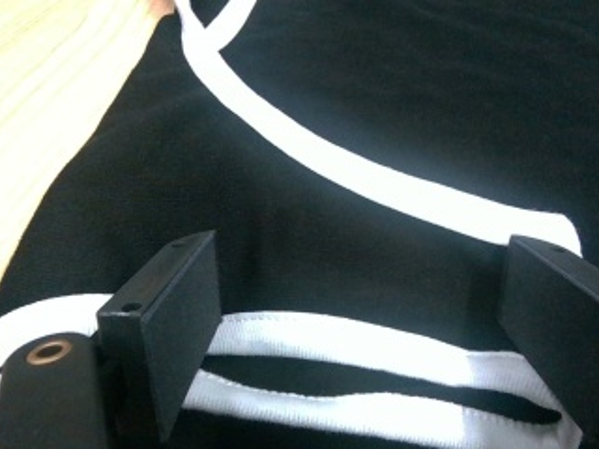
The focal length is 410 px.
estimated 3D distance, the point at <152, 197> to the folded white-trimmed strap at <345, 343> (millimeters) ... 61
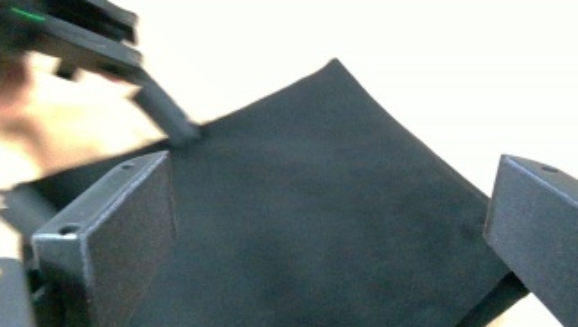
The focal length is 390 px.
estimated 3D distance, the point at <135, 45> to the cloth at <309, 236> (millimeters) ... 136
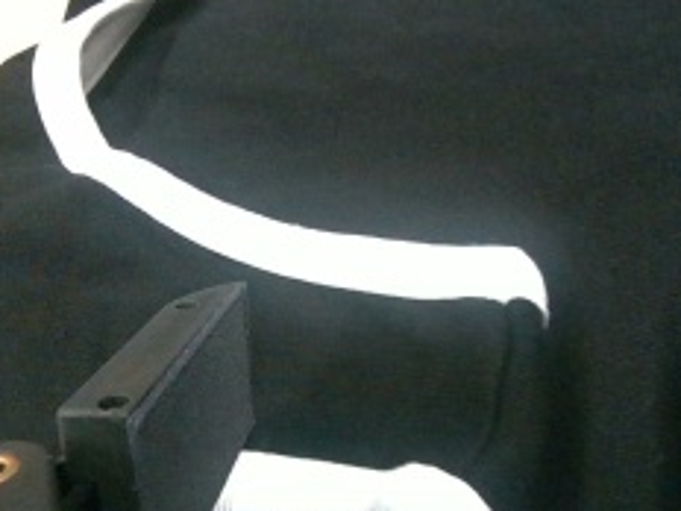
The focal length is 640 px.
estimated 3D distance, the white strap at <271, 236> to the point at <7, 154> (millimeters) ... 68
